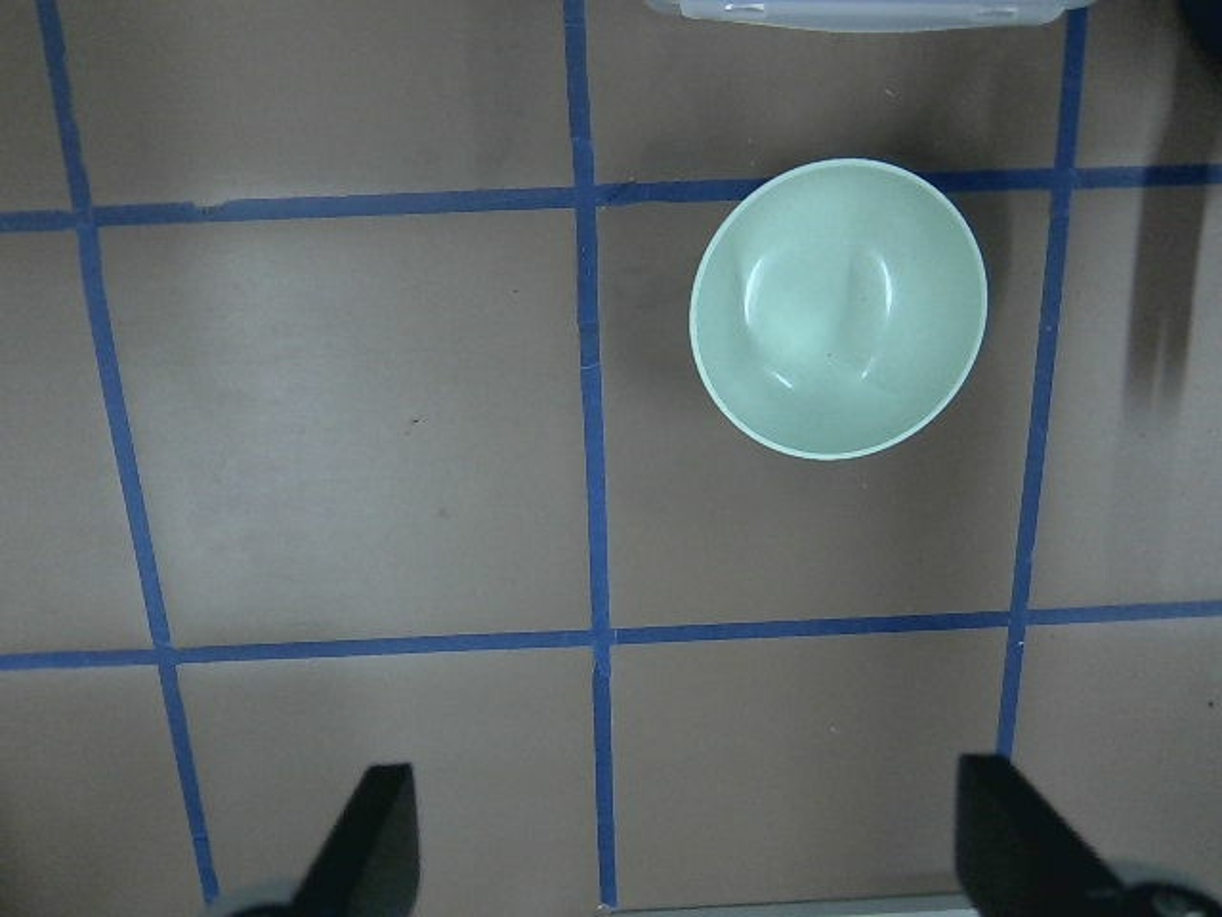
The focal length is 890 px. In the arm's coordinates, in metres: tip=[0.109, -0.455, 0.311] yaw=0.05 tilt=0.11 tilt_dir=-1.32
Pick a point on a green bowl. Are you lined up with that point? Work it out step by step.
Green bowl: pixel (842, 287)
Going straight down, the gripper lands at: (625, 439)
Error right in the image ≈ 0.112 m
Error up in the image ≈ 0.077 m
Image right, in the arm's axes = (cos(yaw), sin(yaw)) = (cos(0.05), sin(0.05)) = (0.999, 0.050)
Image up, in the arm's axes = (-sin(yaw), cos(yaw)) = (-0.050, 0.999)
Move = error right × image right + error up × image up = 0.112 × (0.999, 0.050) + 0.077 × (-0.050, 0.999) = (0.108, 0.083) m
Goal = tip + move = (0.109, -0.455) + (0.108, 0.083) = (0.217, -0.372) m
Length of the move = √(0.108² + 0.083²) = 0.136 m
Lined up (within 0.02 m)? 0.136 ≥ 0.02, so no
